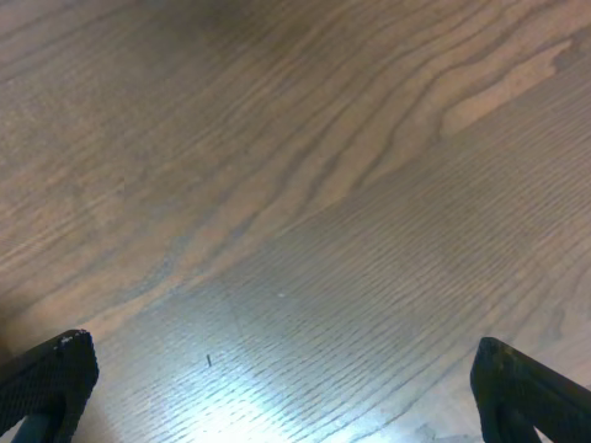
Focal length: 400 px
[request] Camera distance of the spot at (225, 389) (cm)? Answer in JSON.
[reply] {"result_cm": 29.3}
[request] Depth to the spot at (438, 196), please. (in cm) Answer in JSON.
[reply] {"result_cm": 30.4}
[request] How far does the camera sit from the spot at (395, 249) (cm)? Answer in JSON.
[reply] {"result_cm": 30.2}
[request] How far is the spot at (24, 380) from me, looking through this camera (cm)? Answer in JSON.
[reply] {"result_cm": 7.1}
[request] I'd like the distance from the camera to the spot at (21, 91). (in cm) Answer in JSON.
[reply] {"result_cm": 27.2}
[request] From the camera, how far is the spot at (156, 87) (cm)? Answer in JSON.
[reply] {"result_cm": 28.1}
[request] distance camera the spot at (5, 247)
(in cm) Answer in JSON.
[reply] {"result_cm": 27.4}
